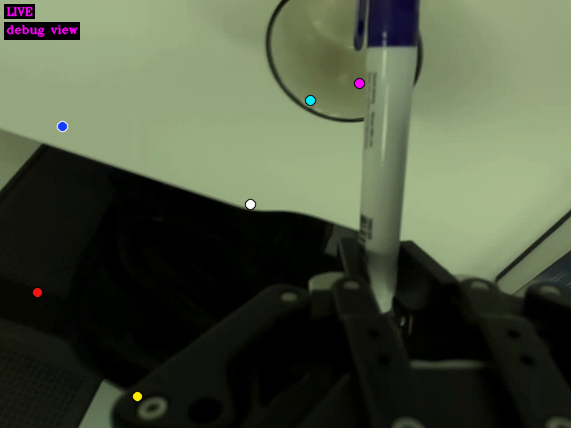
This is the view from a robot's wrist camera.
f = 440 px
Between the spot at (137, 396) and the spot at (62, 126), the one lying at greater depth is the spot at (62, 126).
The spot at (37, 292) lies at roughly 0.742 m from the camera.
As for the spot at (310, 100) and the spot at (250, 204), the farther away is the spot at (250, 204).
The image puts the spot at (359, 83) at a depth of 0.308 m.
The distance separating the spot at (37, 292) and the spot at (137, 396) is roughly 0.764 m.
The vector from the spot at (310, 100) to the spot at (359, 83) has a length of 0.039 m.
